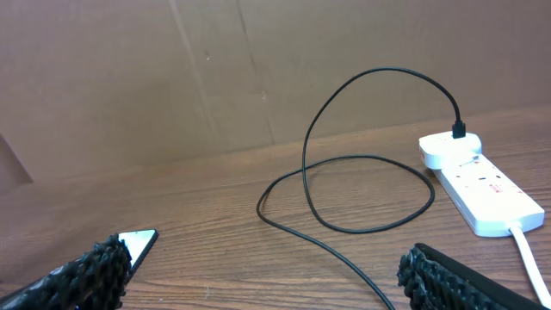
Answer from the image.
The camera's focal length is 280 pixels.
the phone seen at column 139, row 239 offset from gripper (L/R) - 213 mm to the left
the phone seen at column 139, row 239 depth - 436 mm
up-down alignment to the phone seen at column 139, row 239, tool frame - 233 mm down
